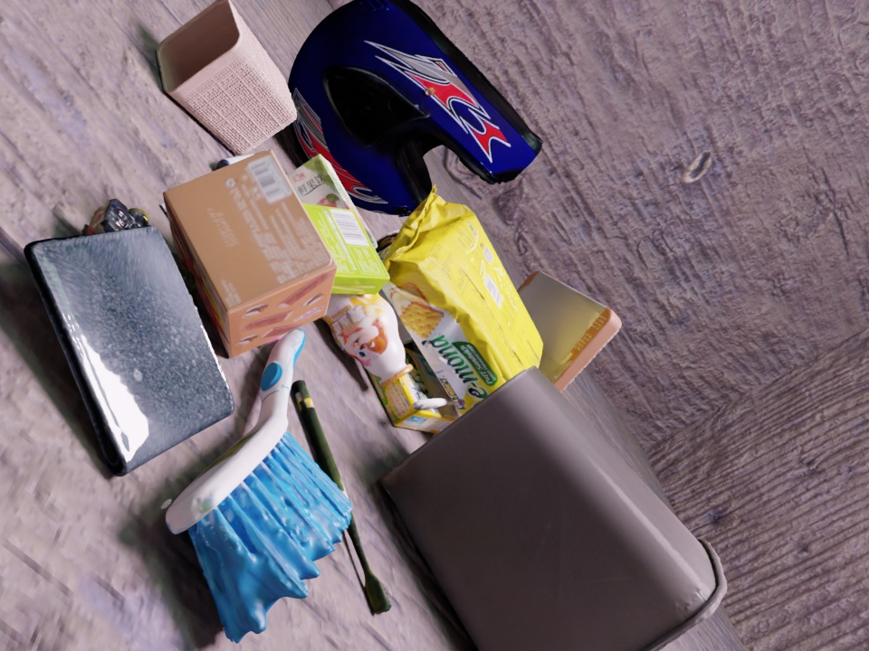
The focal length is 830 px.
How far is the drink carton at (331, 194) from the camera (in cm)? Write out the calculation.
Edges: (320, 155), (369, 237)
Actual span parallel to the image plane ≈ 10.9 cm
Apparent span = sqrt((369 - 320)^2 + (237 - 155)^2) = 96 px
Depth = focal length * actual span / apparent span = 830 * 10.9 / 96 = 94.2 cm
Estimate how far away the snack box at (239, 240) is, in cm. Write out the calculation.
Edges: (211, 171), (288, 332)
Actual span parallel to the image plane ≈ 12.0 cm
Apparent span = sqrt((288 - 211)^2 + (332 - 171)^2) = 178 px
Depth = focal length * actual span / apparent span = 830 * 12.0 / 178 = 56.0 cm
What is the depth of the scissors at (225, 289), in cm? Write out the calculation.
Edges: (165, 191), (242, 353)
Actual span parallel to the image plane ≈ 13.3 cm
Apparent span = sqrt((242 - 165)^2 + (353 - 191)^2) = 179 px
Depth = focal length * actual span / apparent span = 830 * 13.3 / 179 = 61.7 cm
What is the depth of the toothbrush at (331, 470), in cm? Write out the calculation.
Edges: (293, 382), (383, 612)
Actual span parallel to the image plane ≈ 17.9 cm
Apparent span = sqrt((383 - 293)^2 + (612 - 382)^2) = 247 px
Depth = focal length * actual span / apparent span = 830 * 17.9 / 247 = 60.1 cm
